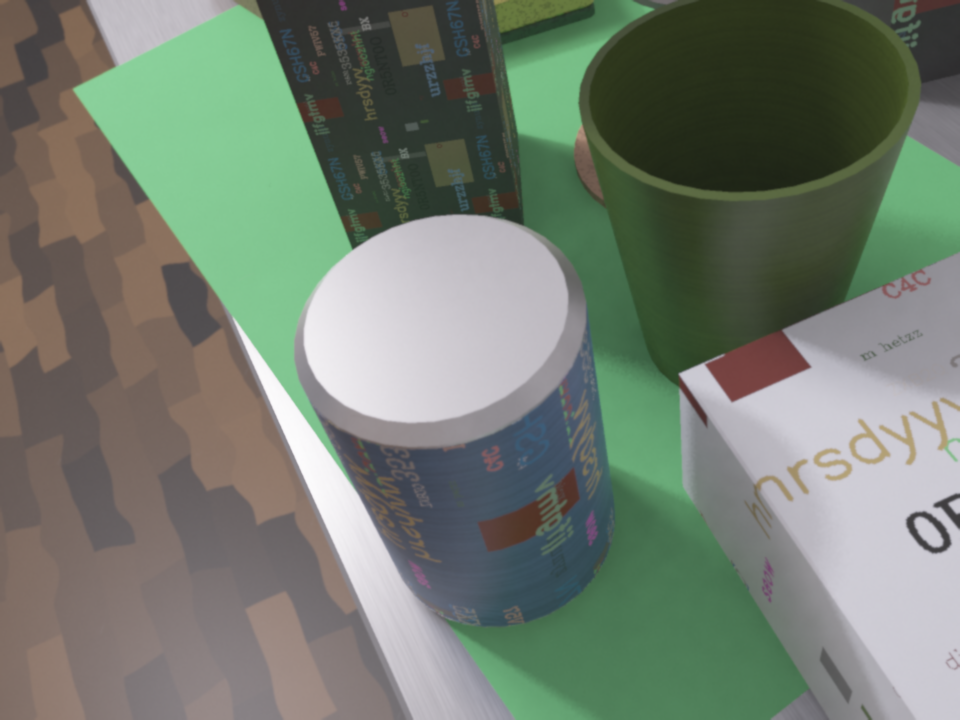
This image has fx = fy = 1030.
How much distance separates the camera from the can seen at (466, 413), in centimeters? 23.2 cm
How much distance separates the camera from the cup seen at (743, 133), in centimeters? 34.6 cm
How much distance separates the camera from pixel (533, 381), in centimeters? 23.6 cm
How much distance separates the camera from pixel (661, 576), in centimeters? 31.8 cm
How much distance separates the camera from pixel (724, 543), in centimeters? 31.4 cm
